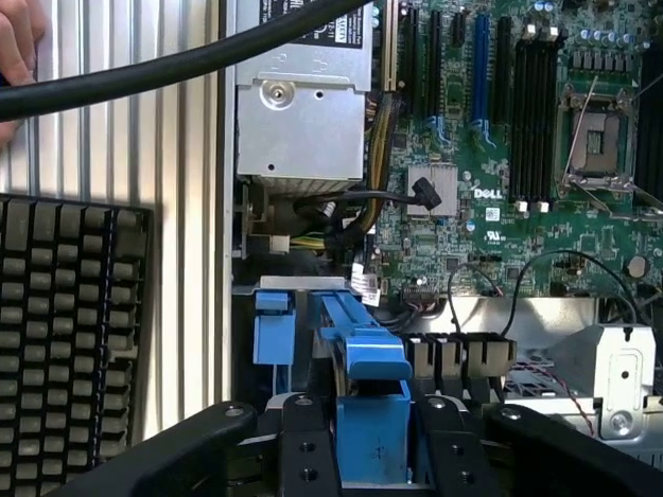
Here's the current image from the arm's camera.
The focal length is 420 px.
pixel column 638, row 197 depth: 39 centimetres.
measured depth of pixel column 45, row 461: 33 centimetres.
the blue rail @ column 364, row 361 to pixel column 259, row 353 straight line: 12 centimetres.
the blue rail @ column 364, row 361 distance from lens: 11 centimetres.
shallower of pixel column 471, row 175 and pixel column 259, row 353: Pixel column 259, row 353.
